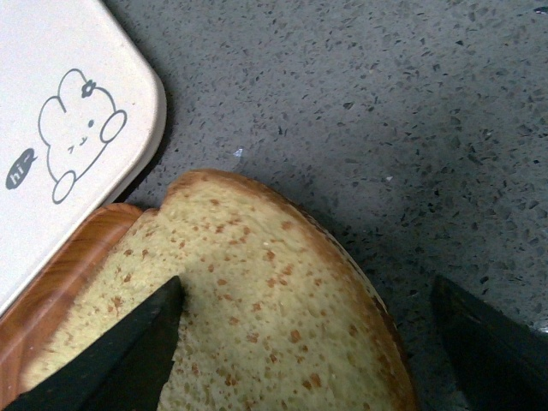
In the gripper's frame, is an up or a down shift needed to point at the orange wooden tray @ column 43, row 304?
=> down
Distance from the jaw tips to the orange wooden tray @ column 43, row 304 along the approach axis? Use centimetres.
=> 5.3cm
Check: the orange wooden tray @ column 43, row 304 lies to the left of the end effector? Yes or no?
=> yes
